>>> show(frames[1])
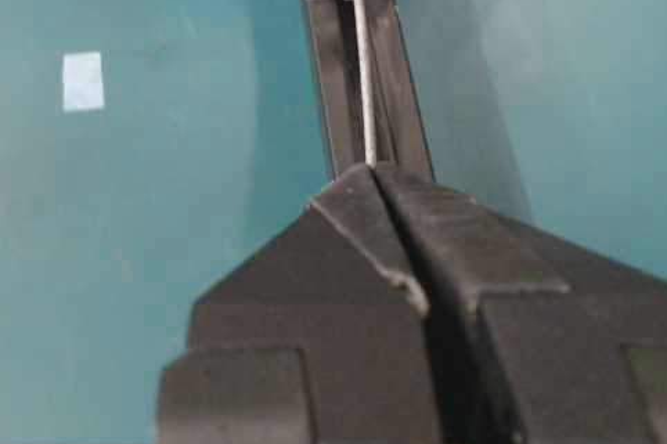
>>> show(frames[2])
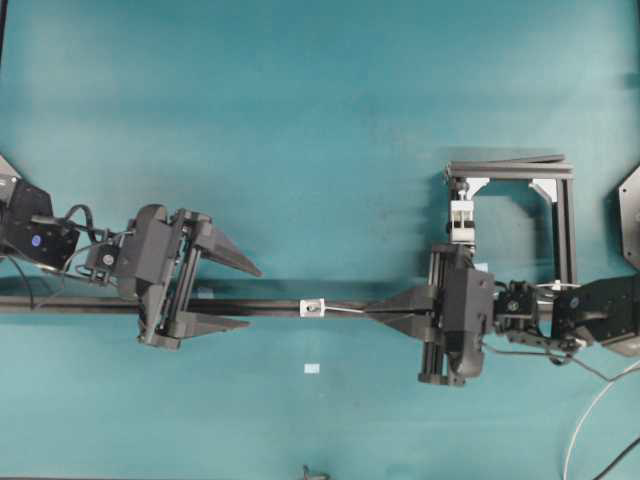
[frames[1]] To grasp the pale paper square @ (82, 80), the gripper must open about 0.4 inches.
